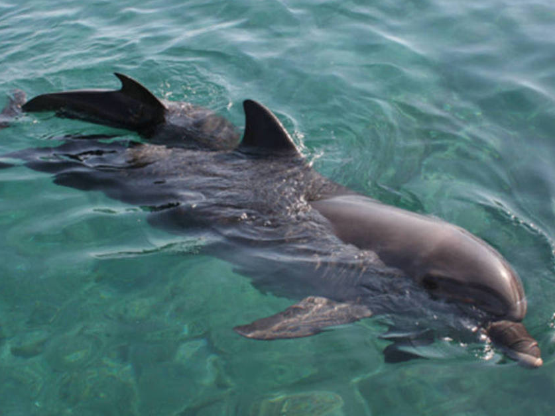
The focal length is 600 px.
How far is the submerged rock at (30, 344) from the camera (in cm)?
539.1
